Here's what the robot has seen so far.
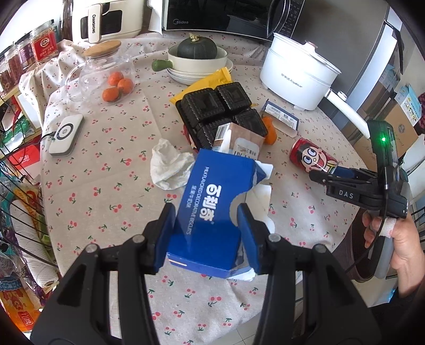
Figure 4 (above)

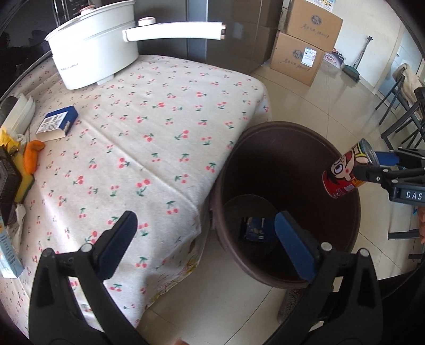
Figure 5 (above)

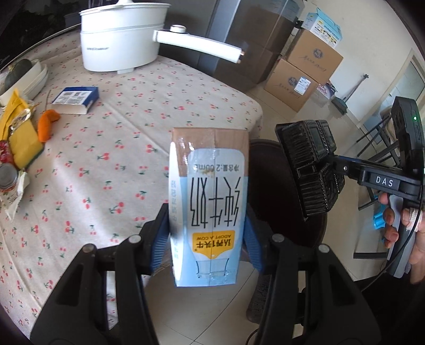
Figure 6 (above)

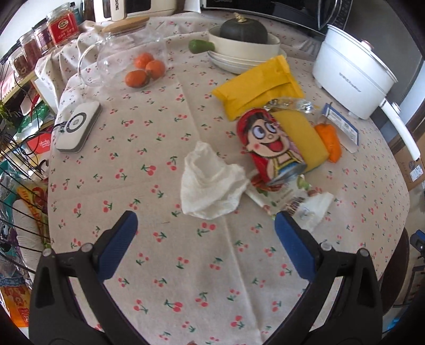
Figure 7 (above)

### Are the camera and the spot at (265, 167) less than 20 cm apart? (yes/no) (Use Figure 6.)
No.

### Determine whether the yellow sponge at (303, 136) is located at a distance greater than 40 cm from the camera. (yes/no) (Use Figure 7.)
No.

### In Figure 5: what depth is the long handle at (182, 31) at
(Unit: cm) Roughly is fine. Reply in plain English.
The depth at the long handle at (182, 31) is 23 cm.

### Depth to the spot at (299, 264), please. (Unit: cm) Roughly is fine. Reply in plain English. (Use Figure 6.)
The range from the camera to the spot at (299, 264) is 6 cm.

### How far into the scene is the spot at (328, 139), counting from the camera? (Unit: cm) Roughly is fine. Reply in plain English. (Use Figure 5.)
The estimated depth of the spot at (328, 139) from the camera is 64 cm.

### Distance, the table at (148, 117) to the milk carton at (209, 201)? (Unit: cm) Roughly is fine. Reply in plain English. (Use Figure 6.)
The distance separating the table at (148, 117) and the milk carton at (209, 201) is roughly 20 cm.

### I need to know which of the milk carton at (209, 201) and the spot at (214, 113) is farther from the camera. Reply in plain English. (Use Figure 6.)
When the milk carton at (209, 201) and the spot at (214, 113) are compared by camera distance, the farther is the spot at (214, 113).

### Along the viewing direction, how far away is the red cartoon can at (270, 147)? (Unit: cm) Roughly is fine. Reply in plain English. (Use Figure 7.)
The depth of the red cartoon can at (270, 147) is 15 cm.

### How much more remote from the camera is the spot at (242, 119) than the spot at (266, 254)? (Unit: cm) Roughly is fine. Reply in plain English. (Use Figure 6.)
Relative to the camera, the spot at (242, 119) is deeper than the spot at (266, 254) by 23 cm.

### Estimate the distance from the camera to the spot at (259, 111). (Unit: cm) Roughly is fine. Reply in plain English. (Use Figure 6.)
The camera's distance to the spot at (259, 111) comes out to 34 cm.

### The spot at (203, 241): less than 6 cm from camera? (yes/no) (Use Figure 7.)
No.

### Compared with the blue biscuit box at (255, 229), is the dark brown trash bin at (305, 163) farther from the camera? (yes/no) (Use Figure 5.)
No.

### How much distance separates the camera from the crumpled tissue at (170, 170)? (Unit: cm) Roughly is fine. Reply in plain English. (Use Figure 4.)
The crumpled tissue at (170, 170) is at a depth of 21 cm.

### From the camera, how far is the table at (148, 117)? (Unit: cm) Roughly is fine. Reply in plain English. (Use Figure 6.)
The depth at the table at (148, 117) is 24 cm.

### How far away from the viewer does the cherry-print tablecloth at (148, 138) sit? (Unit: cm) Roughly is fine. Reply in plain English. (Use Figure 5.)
The camera's distance to the cherry-print tablecloth at (148, 138) comes out to 19 cm.

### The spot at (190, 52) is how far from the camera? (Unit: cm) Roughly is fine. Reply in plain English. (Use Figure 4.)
From where the picture was taken, the spot at (190, 52) is about 31 cm away.

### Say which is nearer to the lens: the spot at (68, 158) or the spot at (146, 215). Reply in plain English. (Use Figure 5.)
In the comparison between the spot at (68, 158) and the spot at (146, 215), the closer to the camera is the spot at (146, 215).

